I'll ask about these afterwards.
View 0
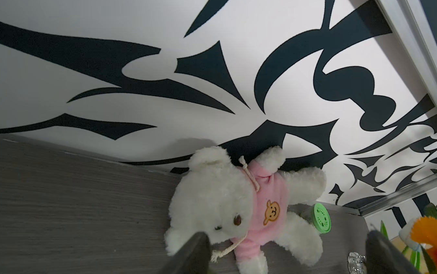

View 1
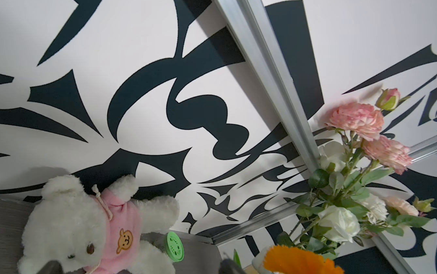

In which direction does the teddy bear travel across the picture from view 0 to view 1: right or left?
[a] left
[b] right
a
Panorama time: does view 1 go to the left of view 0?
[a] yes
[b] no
b
